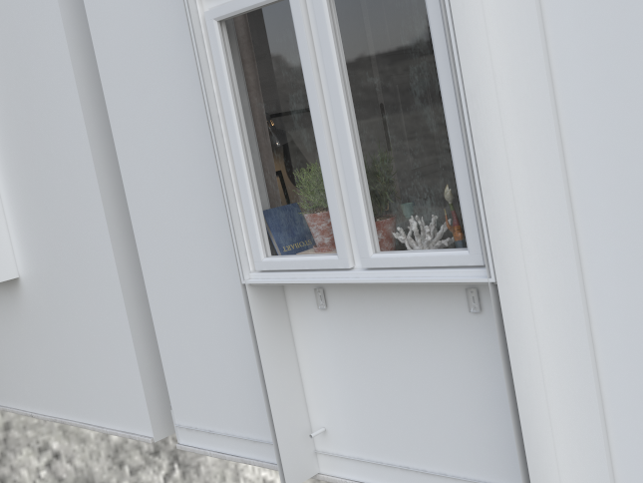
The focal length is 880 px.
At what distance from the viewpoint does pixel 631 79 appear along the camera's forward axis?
7.20 feet

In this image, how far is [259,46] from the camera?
2.93m

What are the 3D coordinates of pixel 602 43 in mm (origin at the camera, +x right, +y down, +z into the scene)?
(713, -502, 2224)

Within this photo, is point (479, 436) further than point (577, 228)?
Yes

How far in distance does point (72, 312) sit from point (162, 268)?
90cm

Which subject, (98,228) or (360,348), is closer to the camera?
(360,348)

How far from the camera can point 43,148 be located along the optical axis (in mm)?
4310

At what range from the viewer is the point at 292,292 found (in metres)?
3.27

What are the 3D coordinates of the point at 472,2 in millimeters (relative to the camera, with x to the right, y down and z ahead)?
(407, -646, 2376)

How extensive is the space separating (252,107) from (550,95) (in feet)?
3.58

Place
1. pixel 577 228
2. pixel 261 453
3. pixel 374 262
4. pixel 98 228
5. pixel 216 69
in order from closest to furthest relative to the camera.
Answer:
pixel 577 228, pixel 374 262, pixel 216 69, pixel 261 453, pixel 98 228

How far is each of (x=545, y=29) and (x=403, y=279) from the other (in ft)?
2.71

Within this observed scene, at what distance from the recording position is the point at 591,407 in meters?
2.46

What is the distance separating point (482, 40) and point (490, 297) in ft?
2.50

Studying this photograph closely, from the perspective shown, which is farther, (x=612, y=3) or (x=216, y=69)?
(x=216, y=69)

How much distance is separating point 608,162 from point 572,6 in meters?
0.41

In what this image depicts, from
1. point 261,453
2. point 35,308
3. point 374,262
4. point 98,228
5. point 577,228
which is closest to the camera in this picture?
point 577,228

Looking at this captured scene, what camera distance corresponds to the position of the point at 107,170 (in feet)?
13.4

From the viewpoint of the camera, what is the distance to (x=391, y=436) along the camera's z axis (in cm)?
308

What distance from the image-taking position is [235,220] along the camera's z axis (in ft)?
10.3

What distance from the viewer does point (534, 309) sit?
2518 mm

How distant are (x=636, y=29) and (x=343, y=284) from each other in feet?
3.92

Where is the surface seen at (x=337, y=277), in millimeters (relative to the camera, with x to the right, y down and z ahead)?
(52, 118, 2872)
